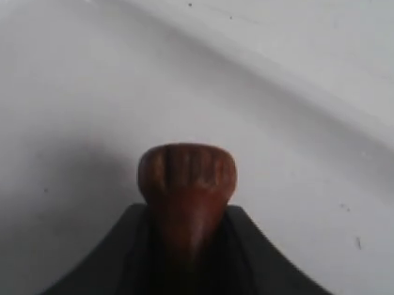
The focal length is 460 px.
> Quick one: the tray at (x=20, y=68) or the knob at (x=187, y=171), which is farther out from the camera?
the tray
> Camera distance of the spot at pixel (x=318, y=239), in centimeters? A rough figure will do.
15 cm
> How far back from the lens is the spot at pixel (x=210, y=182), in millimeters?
102 mm
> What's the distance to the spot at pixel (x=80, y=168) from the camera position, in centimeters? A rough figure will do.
15 cm
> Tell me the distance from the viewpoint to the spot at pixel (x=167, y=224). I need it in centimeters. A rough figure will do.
10 cm
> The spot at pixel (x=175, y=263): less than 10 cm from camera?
yes
